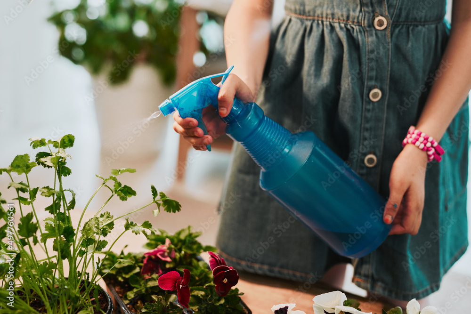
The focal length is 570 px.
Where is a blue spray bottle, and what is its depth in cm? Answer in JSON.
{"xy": [296, 172], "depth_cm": 64.5}
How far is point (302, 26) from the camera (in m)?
0.791
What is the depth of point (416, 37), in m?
0.751
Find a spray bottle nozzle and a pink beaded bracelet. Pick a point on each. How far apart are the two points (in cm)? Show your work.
Spray bottle nozzle: pixel (195, 99), depth ≈ 60.2 cm
Pink beaded bracelet: pixel (424, 143), depth ≈ 71.7 cm
Gap in the image plane ≈ 28.5 cm
Depth gap = 71.7 - 60.2 = 11.5 cm
Total distance = √(gap in the image plane² + depth gap²) = √(28.5² + 11.5²) = 30.7 cm
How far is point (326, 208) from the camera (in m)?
0.669
